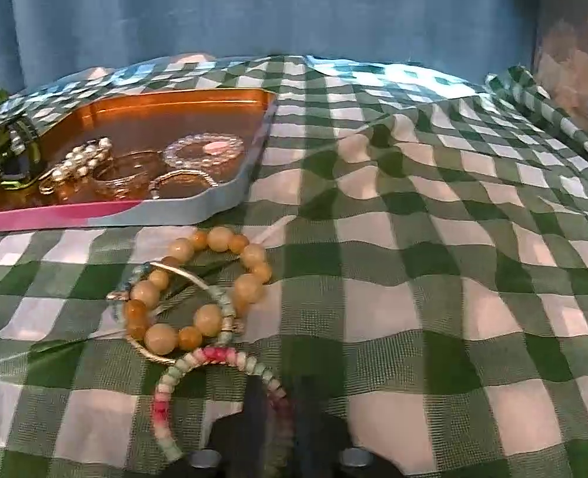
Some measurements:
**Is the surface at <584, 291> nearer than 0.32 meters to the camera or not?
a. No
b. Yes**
b. Yes

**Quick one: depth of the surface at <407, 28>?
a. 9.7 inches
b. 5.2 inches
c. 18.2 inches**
c. 18.2 inches

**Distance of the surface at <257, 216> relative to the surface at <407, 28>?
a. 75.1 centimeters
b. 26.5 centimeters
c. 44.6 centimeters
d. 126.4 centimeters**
c. 44.6 centimeters

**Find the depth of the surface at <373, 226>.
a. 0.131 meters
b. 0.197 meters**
b. 0.197 meters

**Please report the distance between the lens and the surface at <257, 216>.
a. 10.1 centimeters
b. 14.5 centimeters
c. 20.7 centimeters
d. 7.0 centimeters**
c. 20.7 centimeters

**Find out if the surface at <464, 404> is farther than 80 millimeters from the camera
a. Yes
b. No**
a. Yes

